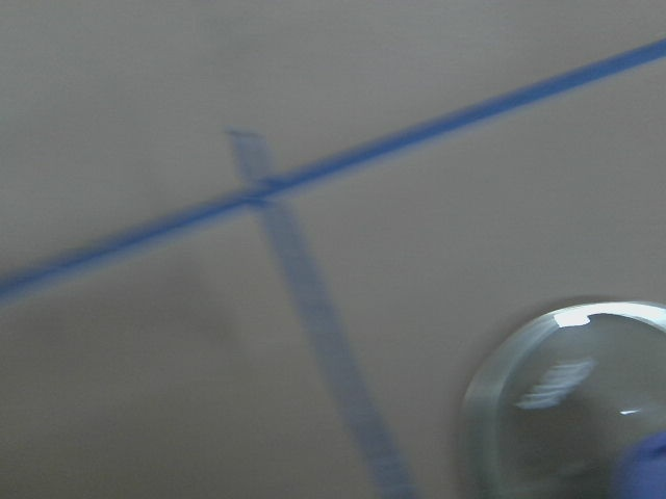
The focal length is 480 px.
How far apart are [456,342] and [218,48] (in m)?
0.217

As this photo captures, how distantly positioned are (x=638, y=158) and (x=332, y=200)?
0.605 ft

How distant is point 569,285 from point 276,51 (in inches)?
8.58

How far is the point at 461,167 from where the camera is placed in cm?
28.4

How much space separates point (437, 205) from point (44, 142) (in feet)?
0.741

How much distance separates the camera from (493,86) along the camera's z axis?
28.6 centimetres

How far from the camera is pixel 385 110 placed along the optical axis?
28.3 centimetres

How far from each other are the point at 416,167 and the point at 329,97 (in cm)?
6.5

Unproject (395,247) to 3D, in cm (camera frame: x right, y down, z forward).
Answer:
(3.6, -0.3, 27.9)

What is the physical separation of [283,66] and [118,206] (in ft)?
0.406

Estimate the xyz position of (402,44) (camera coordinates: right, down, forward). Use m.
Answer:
(0.041, -0.124, 0.289)

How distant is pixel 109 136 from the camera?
27.2cm

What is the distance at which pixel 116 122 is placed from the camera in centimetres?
27.2

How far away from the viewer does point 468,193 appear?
283 millimetres

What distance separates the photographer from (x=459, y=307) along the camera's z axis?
27.7cm

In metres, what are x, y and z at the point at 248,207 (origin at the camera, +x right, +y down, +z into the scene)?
(-0.049, -0.026, 0.278)

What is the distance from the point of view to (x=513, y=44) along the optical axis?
290 mm

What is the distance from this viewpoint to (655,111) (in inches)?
11.37
